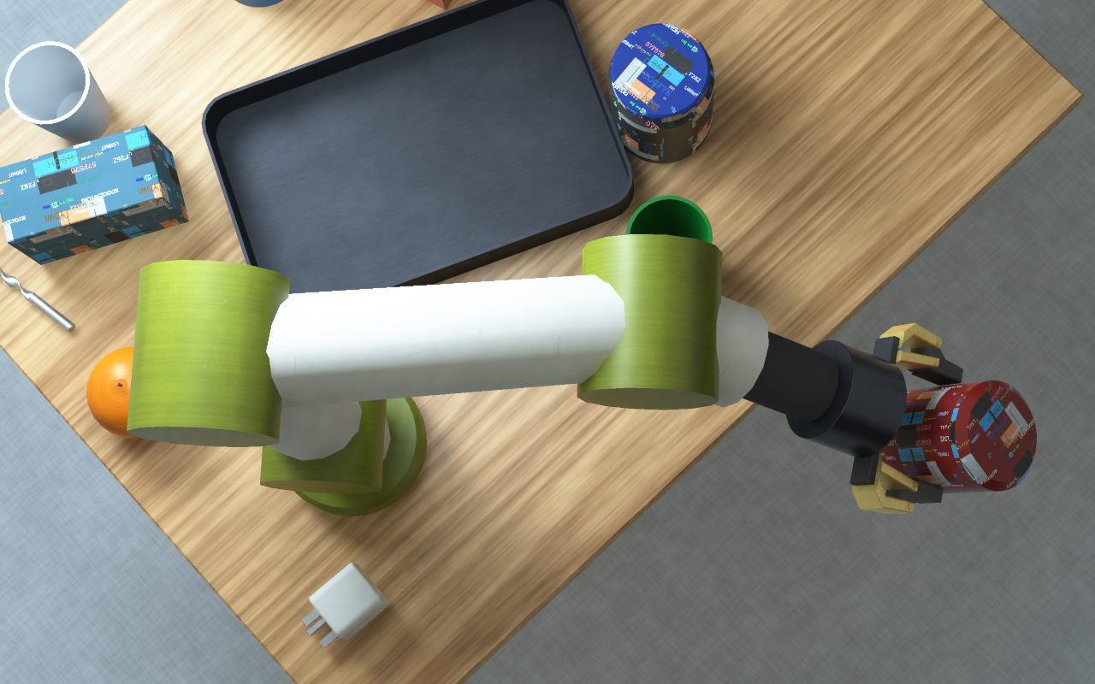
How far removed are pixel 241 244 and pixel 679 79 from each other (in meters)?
0.376

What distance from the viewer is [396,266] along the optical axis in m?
1.512

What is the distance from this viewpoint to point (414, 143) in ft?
5.021

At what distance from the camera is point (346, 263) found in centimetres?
151.6

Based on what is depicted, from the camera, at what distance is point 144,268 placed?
1092mm

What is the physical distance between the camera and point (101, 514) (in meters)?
2.131

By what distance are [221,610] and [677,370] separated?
1097 millimetres

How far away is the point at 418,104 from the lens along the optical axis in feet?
5.040

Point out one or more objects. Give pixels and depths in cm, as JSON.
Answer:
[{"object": "cup", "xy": [56, 91], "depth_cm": 154.5}, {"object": "box", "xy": [91, 196], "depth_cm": 146.2}]

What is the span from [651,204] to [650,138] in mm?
75

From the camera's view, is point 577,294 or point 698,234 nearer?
point 577,294

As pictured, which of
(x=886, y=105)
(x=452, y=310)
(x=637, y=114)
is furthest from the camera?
(x=886, y=105)

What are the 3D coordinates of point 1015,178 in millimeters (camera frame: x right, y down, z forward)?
(538, -188, 2124)

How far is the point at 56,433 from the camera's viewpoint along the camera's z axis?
2.153 metres

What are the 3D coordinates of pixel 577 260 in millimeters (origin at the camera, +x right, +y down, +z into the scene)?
(25, -66, 1505)

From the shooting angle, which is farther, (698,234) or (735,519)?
(735,519)

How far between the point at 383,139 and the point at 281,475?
34.1 cm

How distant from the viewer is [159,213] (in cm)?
149.4
